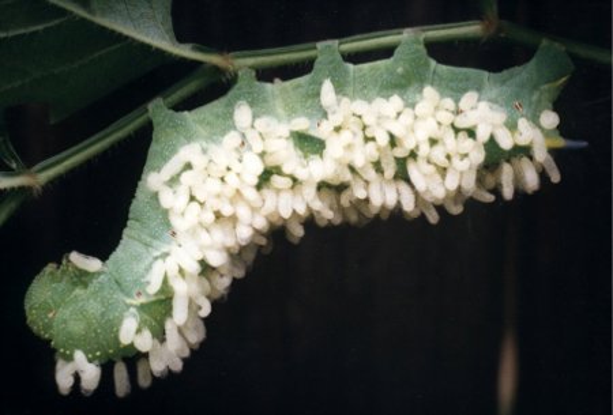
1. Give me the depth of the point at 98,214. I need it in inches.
6.3
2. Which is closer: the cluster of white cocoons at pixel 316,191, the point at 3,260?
cluster of white cocoons at pixel 316,191
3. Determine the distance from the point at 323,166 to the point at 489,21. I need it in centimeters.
2.4
